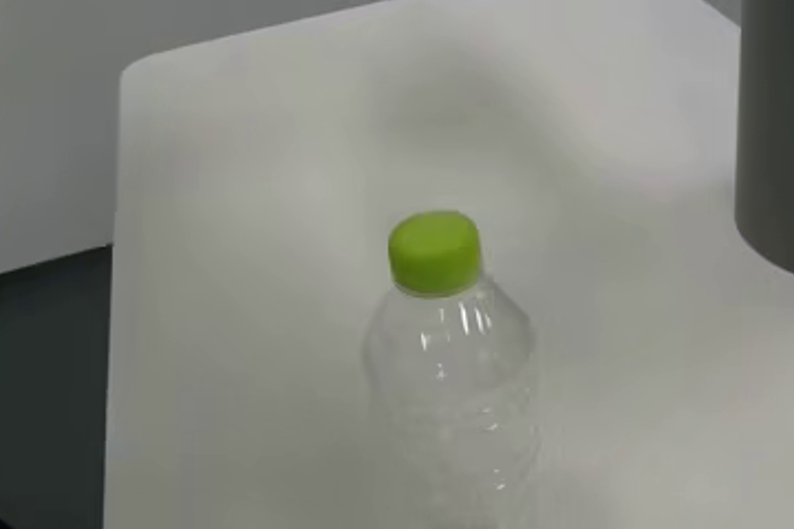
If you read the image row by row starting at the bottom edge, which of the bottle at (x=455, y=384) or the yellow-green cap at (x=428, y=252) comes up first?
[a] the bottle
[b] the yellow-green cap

a

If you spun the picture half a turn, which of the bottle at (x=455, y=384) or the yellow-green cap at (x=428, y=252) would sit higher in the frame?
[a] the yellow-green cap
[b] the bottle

b

